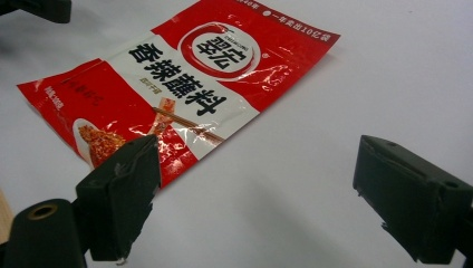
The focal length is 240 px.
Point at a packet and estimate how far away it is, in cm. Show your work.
Position in the image: (194, 77)
Endpoints: (70, 145), (319, 29)
Span in the image = √((319 - 70)² + (145 - 29)²) = 275 px
True span ≈ 22.4 cm
Distance from the camera = focal length · true span / span in the image = 240 · 22.4 / 275 = 19.5 cm
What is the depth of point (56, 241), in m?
0.05
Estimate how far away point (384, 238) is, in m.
0.14
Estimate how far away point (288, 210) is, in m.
0.15
